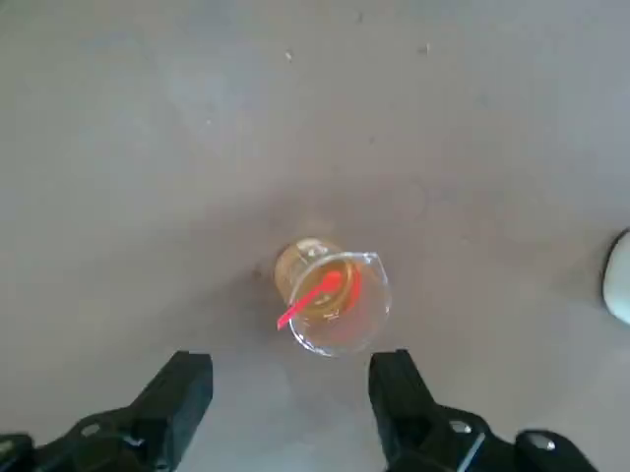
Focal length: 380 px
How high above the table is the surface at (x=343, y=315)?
45 mm.
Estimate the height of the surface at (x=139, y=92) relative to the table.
0 mm.
